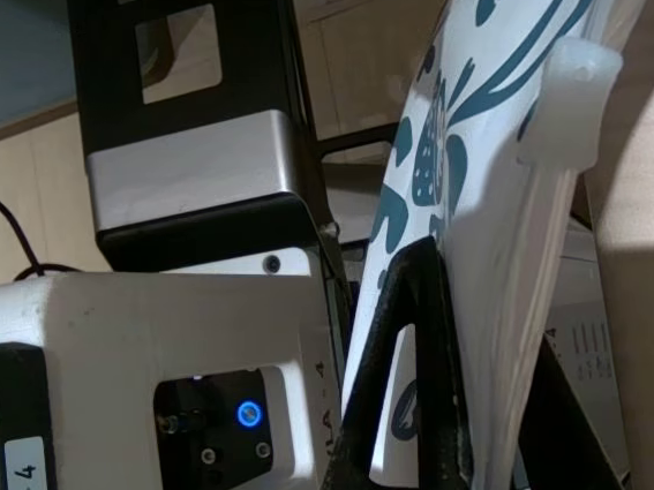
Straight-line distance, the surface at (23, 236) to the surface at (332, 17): 0.7 meters.
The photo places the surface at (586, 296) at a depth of 0.3 meters.
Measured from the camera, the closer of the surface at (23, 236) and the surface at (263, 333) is the surface at (263, 333).
